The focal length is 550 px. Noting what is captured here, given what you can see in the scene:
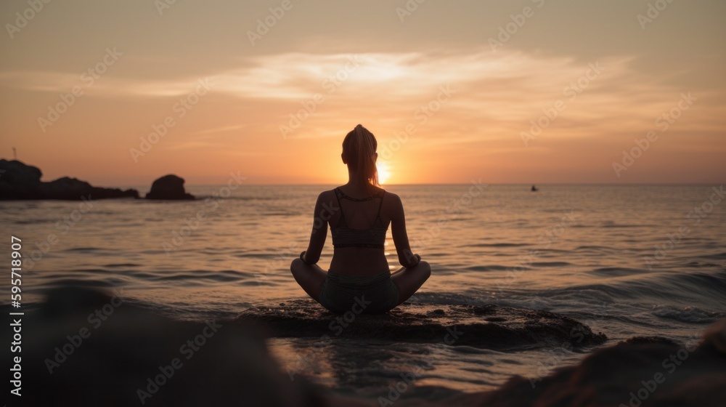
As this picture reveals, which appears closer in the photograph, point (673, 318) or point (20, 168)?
point (673, 318)

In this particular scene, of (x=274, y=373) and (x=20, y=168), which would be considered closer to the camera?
(x=274, y=373)

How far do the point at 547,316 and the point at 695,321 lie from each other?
2.27 metres

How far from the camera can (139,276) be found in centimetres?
1045

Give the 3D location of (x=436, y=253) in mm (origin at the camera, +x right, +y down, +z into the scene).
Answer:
(1981, 1337, 14680)

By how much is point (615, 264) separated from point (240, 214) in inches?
1149

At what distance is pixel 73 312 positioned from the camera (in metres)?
2.87

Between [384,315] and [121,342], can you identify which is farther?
[384,315]

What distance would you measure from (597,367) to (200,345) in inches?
75.7

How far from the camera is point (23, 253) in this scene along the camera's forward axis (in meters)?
13.4

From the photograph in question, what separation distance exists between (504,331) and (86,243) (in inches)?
569

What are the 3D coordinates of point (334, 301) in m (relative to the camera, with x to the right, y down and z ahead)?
(-0.31, 1.05, 5.84)

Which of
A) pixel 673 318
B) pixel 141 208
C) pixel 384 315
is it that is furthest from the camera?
pixel 141 208

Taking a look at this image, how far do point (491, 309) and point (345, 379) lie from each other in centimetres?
316

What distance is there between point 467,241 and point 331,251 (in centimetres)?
477

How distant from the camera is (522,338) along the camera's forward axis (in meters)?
5.32

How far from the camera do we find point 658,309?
7543mm

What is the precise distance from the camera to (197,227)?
23750mm

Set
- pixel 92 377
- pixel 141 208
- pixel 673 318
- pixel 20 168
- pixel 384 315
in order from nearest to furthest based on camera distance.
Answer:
1. pixel 92 377
2. pixel 384 315
3. pixel 673 318
4. pixel 141 208
5. pixel 20 168

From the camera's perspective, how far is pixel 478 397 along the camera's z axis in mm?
3154

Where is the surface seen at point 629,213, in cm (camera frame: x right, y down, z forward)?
(1744, 64, 3578)

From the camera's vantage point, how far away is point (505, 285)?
9594mm

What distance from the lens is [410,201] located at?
7638 centimetres
